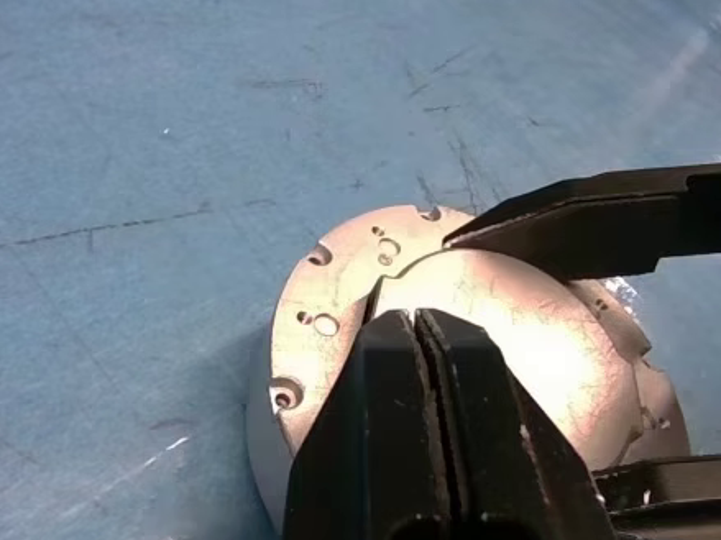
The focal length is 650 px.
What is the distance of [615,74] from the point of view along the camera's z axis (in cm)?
36.4

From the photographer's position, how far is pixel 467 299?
0.455 ft

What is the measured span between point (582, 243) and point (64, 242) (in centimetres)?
12.7

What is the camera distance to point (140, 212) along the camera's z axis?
18.0 centimetres

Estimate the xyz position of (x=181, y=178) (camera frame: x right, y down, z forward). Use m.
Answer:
(-0.054, -0.028, 0.194)

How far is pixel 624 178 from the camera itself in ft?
0.48

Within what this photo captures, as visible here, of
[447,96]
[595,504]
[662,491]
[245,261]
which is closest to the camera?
[595,504]

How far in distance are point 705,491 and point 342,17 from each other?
25.0 centimetres

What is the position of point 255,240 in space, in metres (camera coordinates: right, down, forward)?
(-0.031, -0.009, 0.189)

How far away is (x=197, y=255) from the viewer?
0.18 meters

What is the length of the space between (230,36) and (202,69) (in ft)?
0.09

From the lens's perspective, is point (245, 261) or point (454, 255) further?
point (245, 261)

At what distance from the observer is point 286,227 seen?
0.20 meters

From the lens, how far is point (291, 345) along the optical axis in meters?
0.13

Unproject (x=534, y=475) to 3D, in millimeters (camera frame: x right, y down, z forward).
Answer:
(17, 20, 63)

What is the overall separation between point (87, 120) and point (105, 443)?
0.10 metres

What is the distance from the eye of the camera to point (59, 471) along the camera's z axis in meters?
0.13

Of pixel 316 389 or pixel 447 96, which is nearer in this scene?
pixel 316 389

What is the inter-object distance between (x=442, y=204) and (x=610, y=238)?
90mm

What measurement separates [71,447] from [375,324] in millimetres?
81

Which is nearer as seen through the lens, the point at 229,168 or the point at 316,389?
the point at 316,389

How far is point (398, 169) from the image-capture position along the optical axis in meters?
0.23

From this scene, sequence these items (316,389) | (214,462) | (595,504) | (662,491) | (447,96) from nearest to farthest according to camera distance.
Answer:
(595,504) < (662,491) < (316,389) < (214,462) < (447,96)
